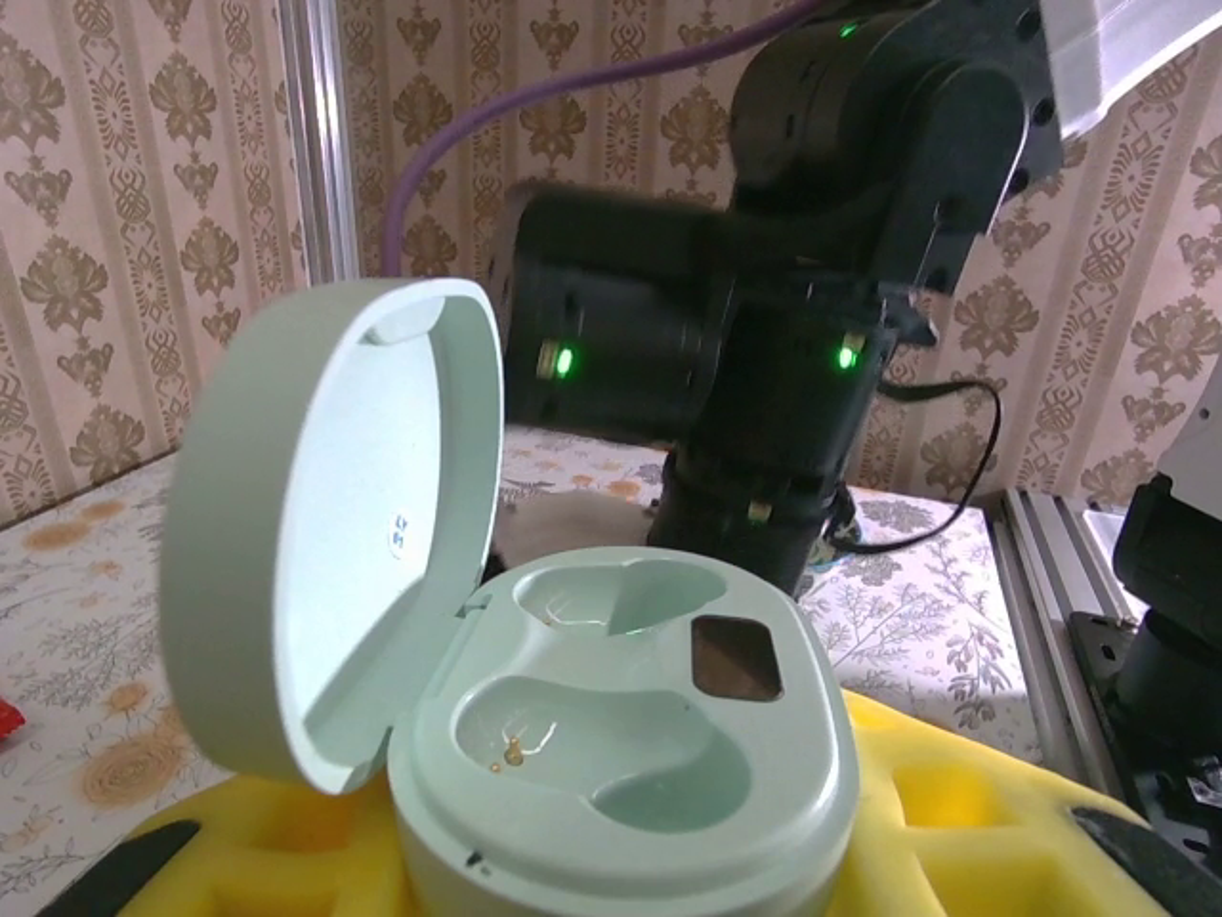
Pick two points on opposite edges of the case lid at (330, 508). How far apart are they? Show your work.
True span ≈ 3.6 cm
Opposite edges: (279, 779), (374, 281)
Span in pixels = √((374 - 279)² + (779 - 281)²) = 507 px
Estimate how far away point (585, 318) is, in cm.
19.1
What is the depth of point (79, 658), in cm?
42.4
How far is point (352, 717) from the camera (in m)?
0.065
